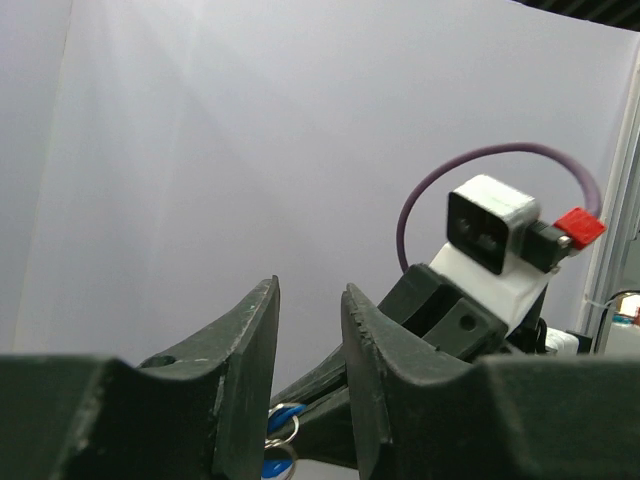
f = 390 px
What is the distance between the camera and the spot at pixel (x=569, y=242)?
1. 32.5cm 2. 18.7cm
2
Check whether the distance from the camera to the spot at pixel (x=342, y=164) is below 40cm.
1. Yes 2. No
2
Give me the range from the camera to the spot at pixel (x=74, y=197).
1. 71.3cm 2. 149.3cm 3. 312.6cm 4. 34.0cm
1
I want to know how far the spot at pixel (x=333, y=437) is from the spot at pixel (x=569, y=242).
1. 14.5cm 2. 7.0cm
1
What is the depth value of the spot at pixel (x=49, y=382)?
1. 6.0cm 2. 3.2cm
2
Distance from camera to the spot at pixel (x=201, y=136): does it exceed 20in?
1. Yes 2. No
1
